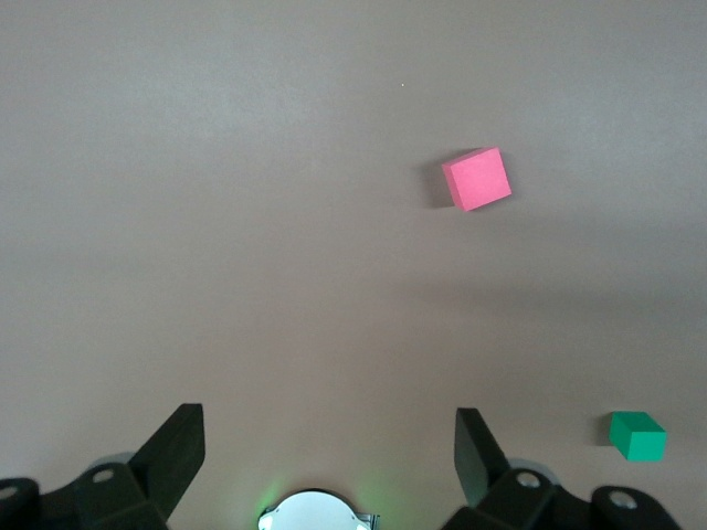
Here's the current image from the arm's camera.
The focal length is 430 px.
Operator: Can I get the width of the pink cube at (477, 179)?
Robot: 6.5 cm
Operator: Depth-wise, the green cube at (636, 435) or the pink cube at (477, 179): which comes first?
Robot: the pink cube
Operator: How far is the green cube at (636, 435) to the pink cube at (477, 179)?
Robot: 44.1 cm
